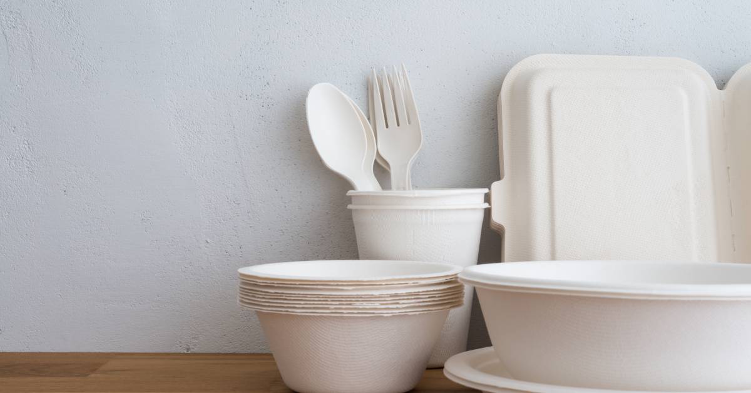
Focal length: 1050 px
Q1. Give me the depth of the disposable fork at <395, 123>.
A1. 0.694 m

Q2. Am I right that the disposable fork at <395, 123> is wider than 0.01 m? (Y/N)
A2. Y

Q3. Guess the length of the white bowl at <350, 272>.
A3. 0.131 m

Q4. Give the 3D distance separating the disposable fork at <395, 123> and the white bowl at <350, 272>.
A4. 0.109 m

